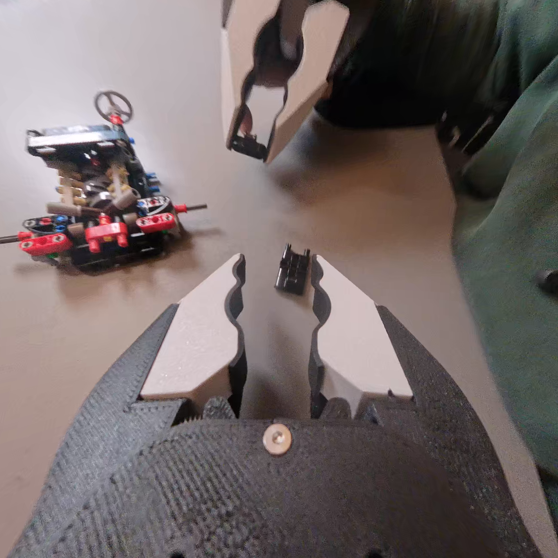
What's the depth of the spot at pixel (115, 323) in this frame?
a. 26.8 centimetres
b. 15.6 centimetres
b
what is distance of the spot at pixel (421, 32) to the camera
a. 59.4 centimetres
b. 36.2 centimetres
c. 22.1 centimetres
c
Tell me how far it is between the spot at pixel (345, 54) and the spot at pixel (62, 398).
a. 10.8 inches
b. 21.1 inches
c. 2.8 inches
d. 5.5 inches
a
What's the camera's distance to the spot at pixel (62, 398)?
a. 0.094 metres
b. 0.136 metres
b
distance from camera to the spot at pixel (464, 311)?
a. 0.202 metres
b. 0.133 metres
a
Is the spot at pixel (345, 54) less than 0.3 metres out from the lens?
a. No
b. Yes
b
